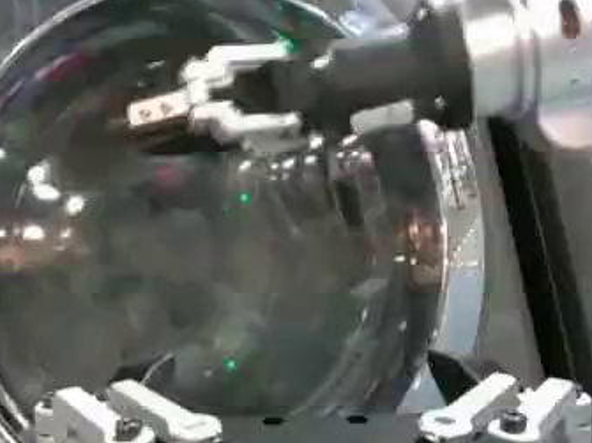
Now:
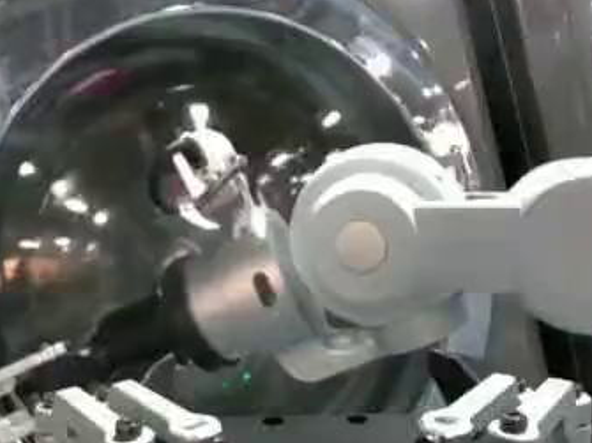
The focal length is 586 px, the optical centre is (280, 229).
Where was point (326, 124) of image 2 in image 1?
hidden
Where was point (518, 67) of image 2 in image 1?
hidden
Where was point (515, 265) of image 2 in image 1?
moved
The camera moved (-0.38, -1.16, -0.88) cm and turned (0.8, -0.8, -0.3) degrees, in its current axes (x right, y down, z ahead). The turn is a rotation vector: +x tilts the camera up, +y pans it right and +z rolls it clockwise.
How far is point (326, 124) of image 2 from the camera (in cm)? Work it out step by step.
In image 1: hidden, so can't triangulate
Estimated depth ≈ 54.3 cm
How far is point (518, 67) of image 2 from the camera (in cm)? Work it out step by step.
In image 1: hidden, so can't triangulate
Estimated depth ≈ 73.7 cm
